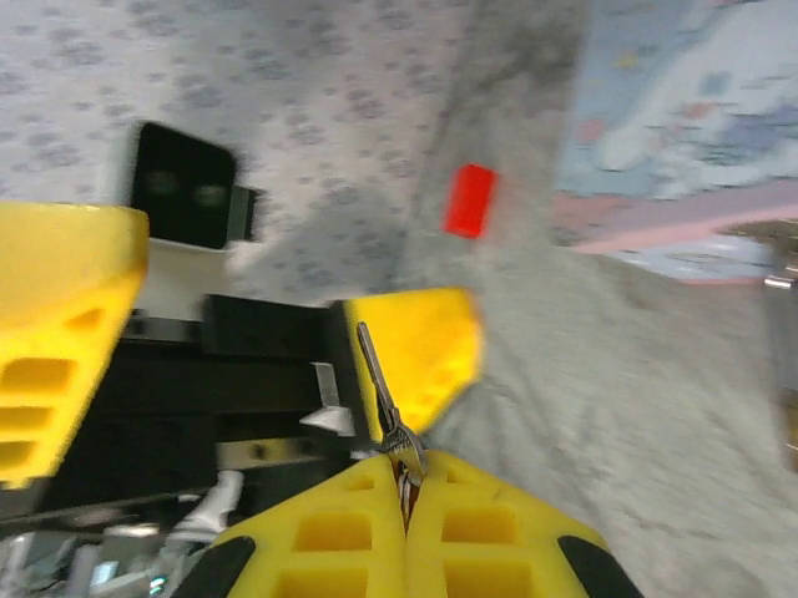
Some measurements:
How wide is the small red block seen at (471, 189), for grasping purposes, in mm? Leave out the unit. 35
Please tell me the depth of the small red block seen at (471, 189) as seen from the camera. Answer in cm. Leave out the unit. 43.2
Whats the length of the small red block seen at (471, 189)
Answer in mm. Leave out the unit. 64
